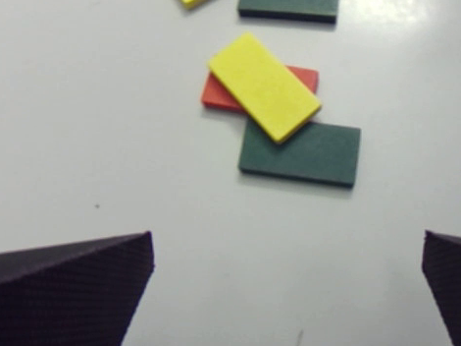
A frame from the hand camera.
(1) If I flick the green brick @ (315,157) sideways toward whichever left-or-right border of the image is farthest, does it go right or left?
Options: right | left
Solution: left
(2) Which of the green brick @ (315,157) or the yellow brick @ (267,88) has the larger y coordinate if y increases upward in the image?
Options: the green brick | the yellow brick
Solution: the yellow brick
